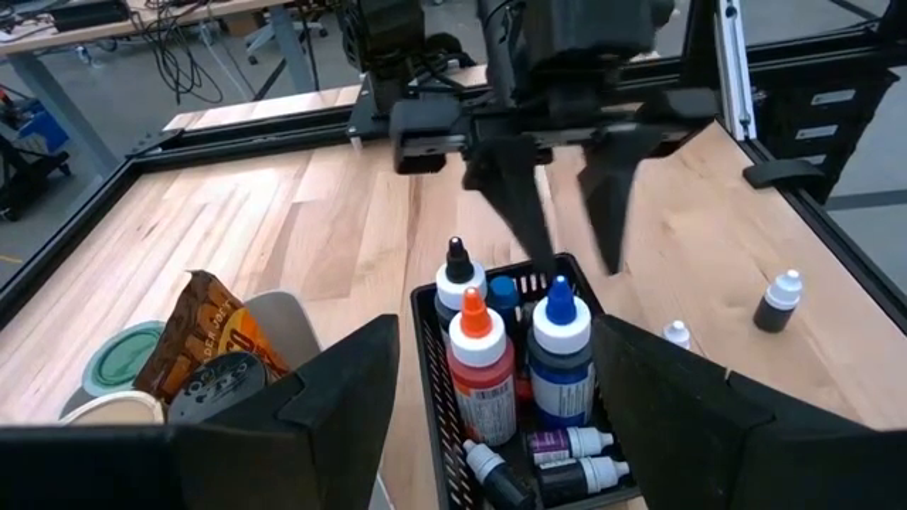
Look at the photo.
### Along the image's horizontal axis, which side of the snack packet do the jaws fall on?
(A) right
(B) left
(A)

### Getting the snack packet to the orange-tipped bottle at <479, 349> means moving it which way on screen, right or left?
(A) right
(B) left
(A)

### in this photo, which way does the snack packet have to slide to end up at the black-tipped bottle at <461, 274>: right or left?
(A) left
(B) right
(B)

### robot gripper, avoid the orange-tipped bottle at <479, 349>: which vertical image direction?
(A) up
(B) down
(A)

